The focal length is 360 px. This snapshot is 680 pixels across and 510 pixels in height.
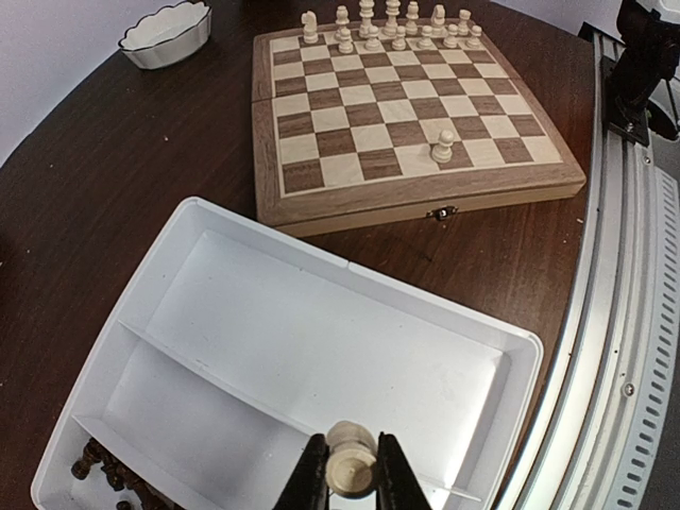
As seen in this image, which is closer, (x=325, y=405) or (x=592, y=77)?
(x=325, y=405)

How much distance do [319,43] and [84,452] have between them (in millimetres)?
455

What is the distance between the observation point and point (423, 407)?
0.715 feet

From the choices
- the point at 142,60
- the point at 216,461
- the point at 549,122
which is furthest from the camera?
the point at 142,60

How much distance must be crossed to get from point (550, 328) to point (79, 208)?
0.45 m

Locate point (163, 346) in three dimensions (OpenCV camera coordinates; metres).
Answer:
(-0.133, 0.058, 0.227)

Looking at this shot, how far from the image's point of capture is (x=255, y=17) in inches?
17.23

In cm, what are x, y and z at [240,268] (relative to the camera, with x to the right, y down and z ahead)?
(-8.2, 0.2, 26.1)

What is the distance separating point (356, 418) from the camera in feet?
0.71

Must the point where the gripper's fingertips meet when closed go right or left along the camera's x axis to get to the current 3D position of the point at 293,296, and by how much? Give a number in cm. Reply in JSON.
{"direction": "left", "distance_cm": 4.1}

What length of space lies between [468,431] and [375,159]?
21.2 centimetres

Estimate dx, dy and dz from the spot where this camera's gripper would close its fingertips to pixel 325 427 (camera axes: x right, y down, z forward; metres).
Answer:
(-0.017, 0.051, 0.120)

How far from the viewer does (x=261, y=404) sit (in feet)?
0.71

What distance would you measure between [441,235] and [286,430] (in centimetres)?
18.4

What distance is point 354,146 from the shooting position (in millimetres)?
281

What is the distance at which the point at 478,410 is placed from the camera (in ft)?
0.71

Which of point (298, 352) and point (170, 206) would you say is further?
point (170, 206)

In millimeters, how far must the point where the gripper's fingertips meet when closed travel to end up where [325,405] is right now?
133

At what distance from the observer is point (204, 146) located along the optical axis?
32.1 cm

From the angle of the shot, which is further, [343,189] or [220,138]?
[220,138]

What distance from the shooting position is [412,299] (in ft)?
0.71

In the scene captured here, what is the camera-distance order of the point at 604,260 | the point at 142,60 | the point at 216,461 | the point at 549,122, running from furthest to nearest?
the point at 142,60, the point at 549,122, the point at 604,260, the point at 216,461

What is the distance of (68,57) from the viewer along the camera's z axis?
38.0 centimetres

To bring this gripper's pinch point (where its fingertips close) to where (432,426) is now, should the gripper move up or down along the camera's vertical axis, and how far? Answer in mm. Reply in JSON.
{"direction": "down", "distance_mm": 51}

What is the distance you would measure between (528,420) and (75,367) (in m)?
0.36

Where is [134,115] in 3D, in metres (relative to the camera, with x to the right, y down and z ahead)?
(-0.260, -0.182, 0.353)

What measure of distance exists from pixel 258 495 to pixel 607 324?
0.954ft
